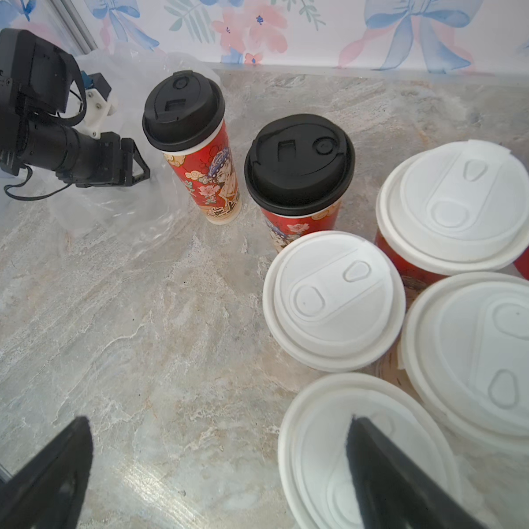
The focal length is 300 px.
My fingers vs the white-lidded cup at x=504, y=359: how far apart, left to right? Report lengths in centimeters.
right: 14.2
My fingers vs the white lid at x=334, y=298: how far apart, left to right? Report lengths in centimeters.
right: 6.7
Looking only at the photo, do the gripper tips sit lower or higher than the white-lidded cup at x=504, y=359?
lower
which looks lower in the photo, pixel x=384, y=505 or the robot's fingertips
pixel x=384, y=505
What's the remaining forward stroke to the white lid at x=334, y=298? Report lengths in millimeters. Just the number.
95
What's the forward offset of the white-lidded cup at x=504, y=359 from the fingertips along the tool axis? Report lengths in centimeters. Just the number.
5.4
